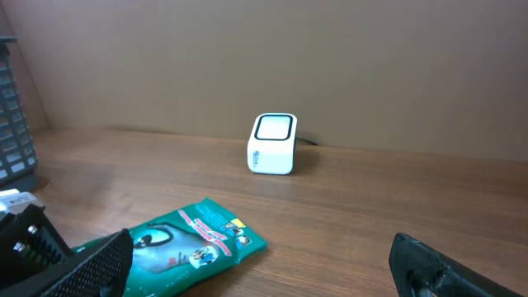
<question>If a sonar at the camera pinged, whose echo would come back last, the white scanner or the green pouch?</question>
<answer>The white scanner</answer>
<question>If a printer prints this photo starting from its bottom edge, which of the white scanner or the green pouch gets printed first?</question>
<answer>The green pouch</answer>
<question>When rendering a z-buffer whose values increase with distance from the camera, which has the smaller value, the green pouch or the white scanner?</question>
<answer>The green pouch</answer>
